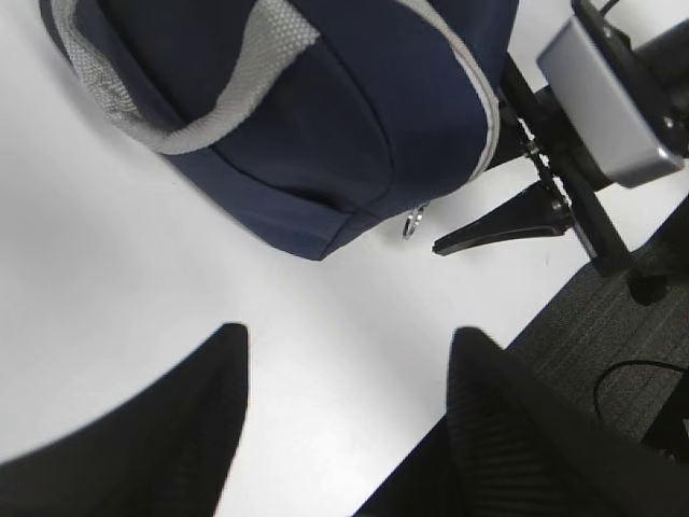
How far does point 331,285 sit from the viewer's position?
0.299 m

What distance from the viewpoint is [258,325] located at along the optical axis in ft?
0.934

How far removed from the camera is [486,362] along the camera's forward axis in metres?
0.099

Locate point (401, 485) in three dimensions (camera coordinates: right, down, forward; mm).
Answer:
(32, 141, 308)

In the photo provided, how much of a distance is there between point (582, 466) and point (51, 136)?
28.3 centimetres

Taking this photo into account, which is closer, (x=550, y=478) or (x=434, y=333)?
(x=550, y=478)

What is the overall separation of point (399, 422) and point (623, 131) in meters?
0.188

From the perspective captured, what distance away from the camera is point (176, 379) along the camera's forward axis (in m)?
0.089

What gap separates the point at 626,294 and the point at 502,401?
1.184 meters

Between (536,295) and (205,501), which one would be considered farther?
(536,295)

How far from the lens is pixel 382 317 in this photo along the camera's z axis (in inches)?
11.99

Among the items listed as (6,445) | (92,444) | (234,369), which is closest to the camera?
(92,444)

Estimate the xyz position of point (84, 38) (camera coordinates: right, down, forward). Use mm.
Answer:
(-117, -92, 241)

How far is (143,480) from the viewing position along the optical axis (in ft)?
0.197

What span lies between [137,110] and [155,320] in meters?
0.104

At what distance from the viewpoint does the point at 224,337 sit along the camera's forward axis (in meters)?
0.106

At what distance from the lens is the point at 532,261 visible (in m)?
0.335

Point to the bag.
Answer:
(324, 120)
